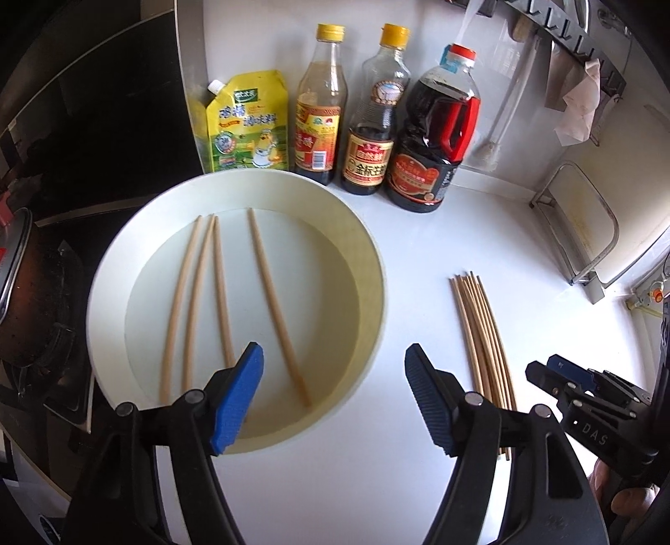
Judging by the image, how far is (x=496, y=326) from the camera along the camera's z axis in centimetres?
28.4

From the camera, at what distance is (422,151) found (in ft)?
0.97

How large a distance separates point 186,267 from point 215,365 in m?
0.12

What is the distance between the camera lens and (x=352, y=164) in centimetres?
33.9

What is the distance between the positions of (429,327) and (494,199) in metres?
0.35

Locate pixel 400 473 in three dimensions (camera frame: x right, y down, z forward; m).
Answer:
(0.065, 0.190, 0.193)

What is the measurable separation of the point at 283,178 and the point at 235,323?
0.17 meters

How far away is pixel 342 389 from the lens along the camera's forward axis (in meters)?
0.18

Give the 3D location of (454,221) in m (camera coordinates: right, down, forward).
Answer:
(0.196, -0.096, 0.380)

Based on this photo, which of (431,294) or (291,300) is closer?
(291,300)

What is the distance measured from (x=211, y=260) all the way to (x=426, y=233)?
11.55 inches

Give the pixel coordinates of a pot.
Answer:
(16, 285)

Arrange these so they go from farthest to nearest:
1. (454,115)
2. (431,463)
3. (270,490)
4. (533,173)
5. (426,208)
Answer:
(533,173) > (426,208) > (454,115) > (431,463) > (270,490)

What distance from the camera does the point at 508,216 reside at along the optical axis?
418mm

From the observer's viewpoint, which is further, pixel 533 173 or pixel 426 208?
pixel 533 173

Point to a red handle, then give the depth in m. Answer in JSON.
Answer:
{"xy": [467, 129], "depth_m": 0.246}

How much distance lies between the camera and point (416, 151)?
0.30 metres

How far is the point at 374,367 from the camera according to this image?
0.821ft

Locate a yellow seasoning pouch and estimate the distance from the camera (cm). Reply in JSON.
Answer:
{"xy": [247, 122], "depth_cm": 31.6}

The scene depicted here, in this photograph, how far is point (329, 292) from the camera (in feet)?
0.86

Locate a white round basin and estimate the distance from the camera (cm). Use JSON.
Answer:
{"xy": [369, 260], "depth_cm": 23.6}
